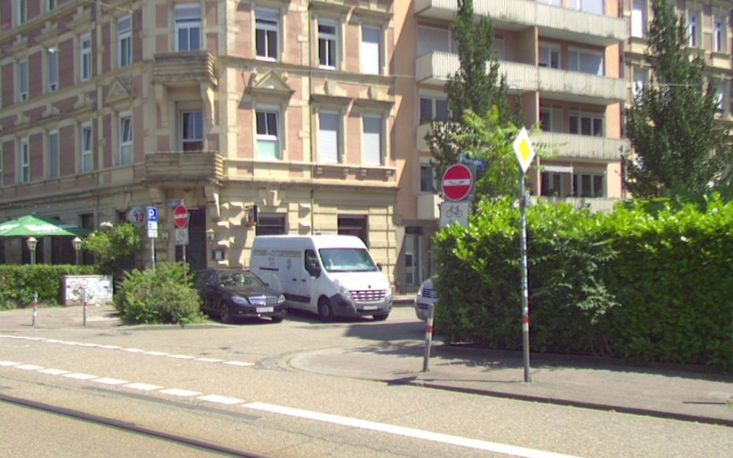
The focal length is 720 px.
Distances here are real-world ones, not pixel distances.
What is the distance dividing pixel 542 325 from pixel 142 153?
19.3 meters

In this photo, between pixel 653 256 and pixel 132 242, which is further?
pixel 132 242

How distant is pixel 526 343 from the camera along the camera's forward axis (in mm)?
11077

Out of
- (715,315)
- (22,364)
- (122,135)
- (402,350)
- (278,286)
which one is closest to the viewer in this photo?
(715,315)

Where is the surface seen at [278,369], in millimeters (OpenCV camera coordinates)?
(-1331, 2065, 10771)

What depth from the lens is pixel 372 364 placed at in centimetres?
1087

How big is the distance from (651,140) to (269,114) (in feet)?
52.8

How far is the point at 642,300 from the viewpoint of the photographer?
10.1 m

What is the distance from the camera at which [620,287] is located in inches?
402

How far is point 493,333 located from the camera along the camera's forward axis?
11.3 meters

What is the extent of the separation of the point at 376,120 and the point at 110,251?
11.8 m

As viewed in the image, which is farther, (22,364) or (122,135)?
(122,135)

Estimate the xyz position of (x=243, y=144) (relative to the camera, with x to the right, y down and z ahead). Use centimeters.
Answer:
(-456, -302, 2630)

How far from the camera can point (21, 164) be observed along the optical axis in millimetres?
32472

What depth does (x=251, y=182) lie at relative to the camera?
26135 mm

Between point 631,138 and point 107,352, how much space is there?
103 feet

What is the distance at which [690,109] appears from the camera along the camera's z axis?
102 feet

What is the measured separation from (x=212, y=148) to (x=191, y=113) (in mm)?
1964

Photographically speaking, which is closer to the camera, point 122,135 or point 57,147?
point 122,135

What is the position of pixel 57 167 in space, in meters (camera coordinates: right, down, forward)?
(-13.26, -2.56, 30.04)

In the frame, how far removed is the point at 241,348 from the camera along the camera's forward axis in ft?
44.7

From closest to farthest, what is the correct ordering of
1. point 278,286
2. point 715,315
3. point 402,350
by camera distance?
point 715,315 → point 402,350 → point 278,286

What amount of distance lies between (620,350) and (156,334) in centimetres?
1083
